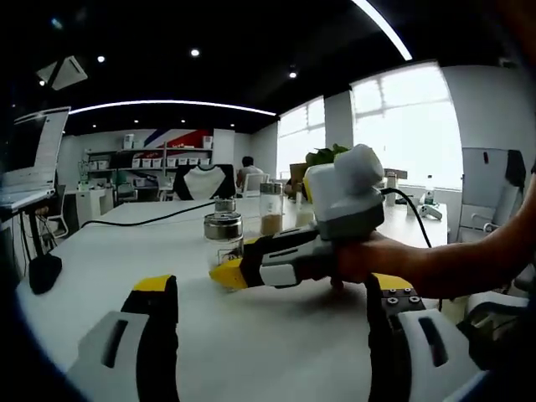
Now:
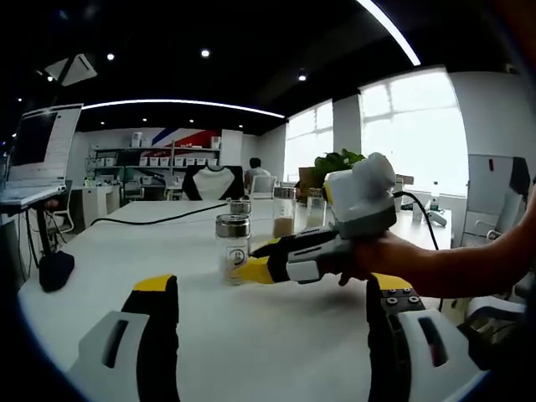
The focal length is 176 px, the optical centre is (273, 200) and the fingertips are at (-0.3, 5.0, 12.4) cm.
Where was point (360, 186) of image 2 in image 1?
[343, 181]
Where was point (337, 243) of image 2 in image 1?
[316, 245]
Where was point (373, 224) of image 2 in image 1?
[358, 223]
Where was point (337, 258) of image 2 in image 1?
[316, 260]
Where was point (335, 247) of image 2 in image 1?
[314, 249]
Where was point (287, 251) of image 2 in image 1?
[264, 253]
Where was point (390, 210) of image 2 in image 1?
[377, 208]
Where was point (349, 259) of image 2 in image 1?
[331, 261]
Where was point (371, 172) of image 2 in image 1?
[356, 165]
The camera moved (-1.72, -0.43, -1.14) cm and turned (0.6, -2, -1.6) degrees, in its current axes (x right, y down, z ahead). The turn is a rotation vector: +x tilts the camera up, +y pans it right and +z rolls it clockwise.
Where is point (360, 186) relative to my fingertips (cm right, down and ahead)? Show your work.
Match in image 1: (343, 181)
Lens distortion: too large to triangulate
Estimated depth ≈ 14.2 cm
Right of the camera ≈ 7.7 cm
Down from the camera ≈ -1.2 cm
From the fingertips = (right, down, depth) - fingertips = (7.7, -1.2, 14.2) - (-0.3, 5.0, 12.4) = (8.0, -6.2, 1.8) cm
If I closed now, would that point be between the fingertips? no
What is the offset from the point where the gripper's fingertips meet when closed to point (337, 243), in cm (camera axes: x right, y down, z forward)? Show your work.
Match in image 1: (316, 245)
Lens distortion: too large to triangulate
Estimated depth ≈ 15.3 cm
Right of the camera ≈ 5.9 cm
Down from the camera ≈ 4.0 cm
From the fingertips = (right, down, depth) - fingertips = (5.9, 4.0, 15.3) - (-0.3, 5.0, 12.4) = (6.2, -1.0, 2.9) cm
If I closed now, would that point be between the fingertips? no
